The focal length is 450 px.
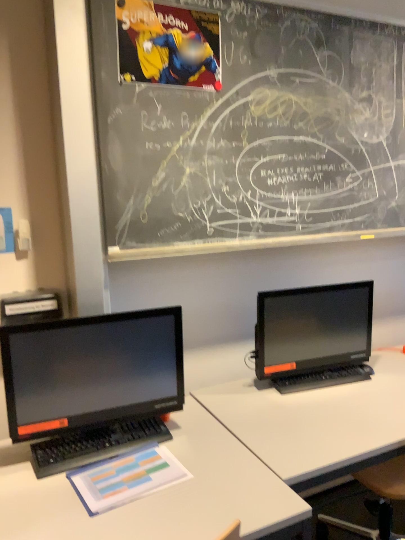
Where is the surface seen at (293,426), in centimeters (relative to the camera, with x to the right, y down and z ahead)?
(33, 59, 165)

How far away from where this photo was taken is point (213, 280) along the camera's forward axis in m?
2.21

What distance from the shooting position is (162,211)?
179cm

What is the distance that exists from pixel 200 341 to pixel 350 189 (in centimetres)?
103

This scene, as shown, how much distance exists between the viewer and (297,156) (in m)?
2.03

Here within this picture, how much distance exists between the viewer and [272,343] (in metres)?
1.96

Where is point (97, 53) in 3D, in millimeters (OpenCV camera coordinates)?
(-375, -758, 1624)

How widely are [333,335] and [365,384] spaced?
247 millimetres

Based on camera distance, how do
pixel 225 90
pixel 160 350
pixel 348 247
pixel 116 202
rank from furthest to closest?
pixel 348 247 > pixel 225 90 > pixel 116 202 > pixel 160 350

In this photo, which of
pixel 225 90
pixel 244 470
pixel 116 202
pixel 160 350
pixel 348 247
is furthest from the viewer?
pixel 348 247

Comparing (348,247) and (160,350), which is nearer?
(160,350)

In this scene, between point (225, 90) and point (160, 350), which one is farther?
point (225, 90)

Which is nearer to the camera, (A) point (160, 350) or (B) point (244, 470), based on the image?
(B) point (244, 470)

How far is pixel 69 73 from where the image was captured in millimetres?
1581

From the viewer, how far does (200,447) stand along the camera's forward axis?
153cm

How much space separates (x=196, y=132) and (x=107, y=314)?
2.61 feet

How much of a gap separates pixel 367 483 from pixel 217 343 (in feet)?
2.89

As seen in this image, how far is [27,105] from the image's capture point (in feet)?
5.77

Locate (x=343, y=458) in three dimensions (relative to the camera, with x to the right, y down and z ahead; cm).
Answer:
(46, 63, 147)

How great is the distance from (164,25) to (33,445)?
1.58 metres

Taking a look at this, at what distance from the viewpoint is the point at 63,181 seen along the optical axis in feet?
5.48

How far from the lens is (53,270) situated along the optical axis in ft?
6.13

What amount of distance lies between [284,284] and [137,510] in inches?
55.8
